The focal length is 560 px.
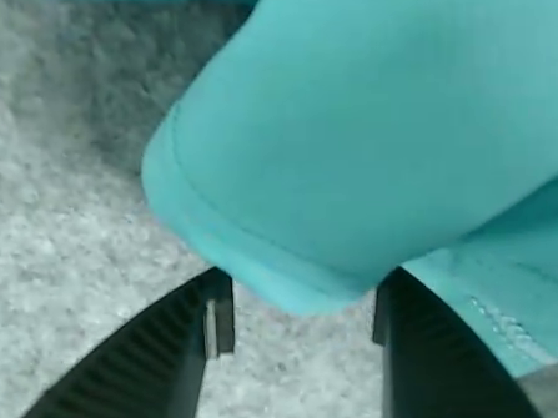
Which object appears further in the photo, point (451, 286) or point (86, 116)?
point (451, 286)

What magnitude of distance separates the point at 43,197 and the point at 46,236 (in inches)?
0.40

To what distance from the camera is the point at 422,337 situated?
0.337 ft

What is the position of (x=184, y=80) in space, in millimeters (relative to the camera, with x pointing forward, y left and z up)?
(114, 19, 26)

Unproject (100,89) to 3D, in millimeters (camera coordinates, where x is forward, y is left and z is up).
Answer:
(113, 36, 24)

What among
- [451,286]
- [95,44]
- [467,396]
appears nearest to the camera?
[467,396]

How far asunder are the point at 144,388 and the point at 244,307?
0.172ft

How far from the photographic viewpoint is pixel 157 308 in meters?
0.11

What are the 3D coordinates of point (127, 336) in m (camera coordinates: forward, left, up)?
(0.105, 0.028, -0.024)

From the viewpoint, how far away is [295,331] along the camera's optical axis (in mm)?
150

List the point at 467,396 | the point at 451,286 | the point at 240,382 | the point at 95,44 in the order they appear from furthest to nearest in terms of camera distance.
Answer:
1. the point at 240,382
2. the point at 451,286
3. the point at 95,44
4. the point at 467,396

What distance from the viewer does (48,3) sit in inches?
4.10

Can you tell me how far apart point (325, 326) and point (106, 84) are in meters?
0.08

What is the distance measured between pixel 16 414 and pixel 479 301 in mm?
126

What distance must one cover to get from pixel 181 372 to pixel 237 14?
6.8 centimetres

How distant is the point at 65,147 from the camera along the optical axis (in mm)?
119

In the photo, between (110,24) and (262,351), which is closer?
(110,24)

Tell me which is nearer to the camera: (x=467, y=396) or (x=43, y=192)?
(x=467, y=396)

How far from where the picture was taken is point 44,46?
0.11 m

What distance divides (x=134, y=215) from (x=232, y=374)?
0.06 m

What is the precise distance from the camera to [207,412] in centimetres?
16.1

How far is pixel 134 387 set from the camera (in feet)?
0.31

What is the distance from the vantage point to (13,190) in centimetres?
12.2
